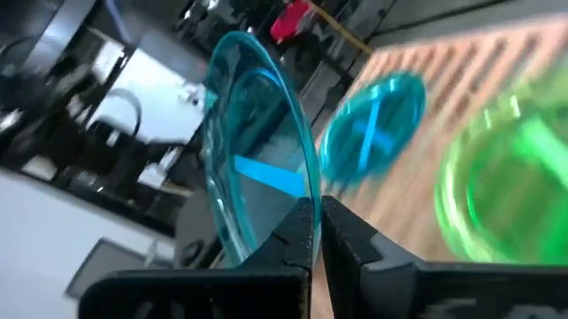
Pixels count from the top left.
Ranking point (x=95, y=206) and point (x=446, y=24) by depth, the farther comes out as point (x=95, y=206).
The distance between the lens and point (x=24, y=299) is two hundred eighteen centimetres.
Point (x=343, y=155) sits thirty-seven centimetres from the camera.
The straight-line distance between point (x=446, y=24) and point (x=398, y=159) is two hundred twenty-eight centimetres.
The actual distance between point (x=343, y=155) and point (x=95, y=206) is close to three hundred sixty centimetres.
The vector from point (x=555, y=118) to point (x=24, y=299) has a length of three hundred sixteen centimetres.
